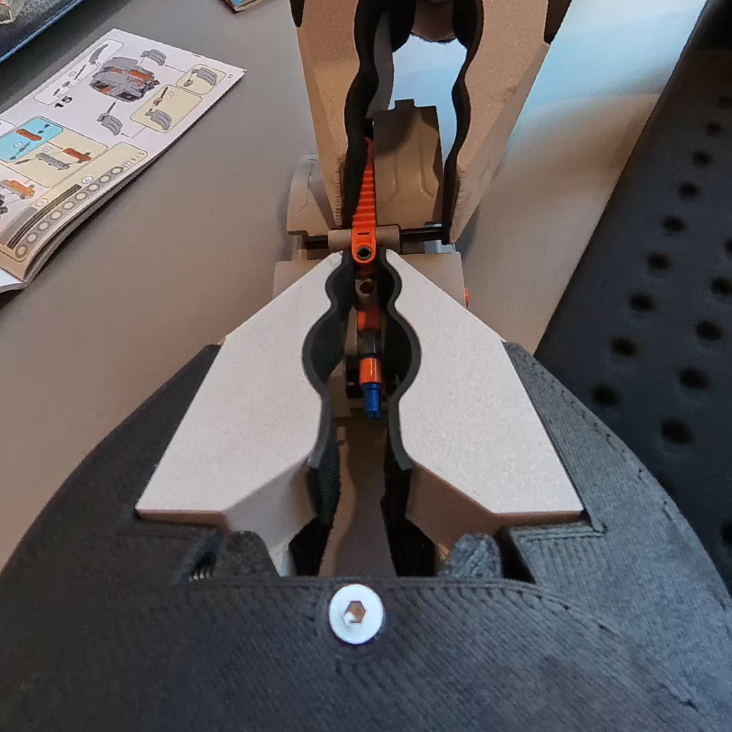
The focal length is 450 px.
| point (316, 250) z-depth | 16.1 cm |
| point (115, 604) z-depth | 6.0 cm |
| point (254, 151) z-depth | 24.9 cm |
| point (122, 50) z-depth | 29.1 cm |
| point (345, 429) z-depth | 18.9 cm |
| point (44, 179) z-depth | 24.4 cm |
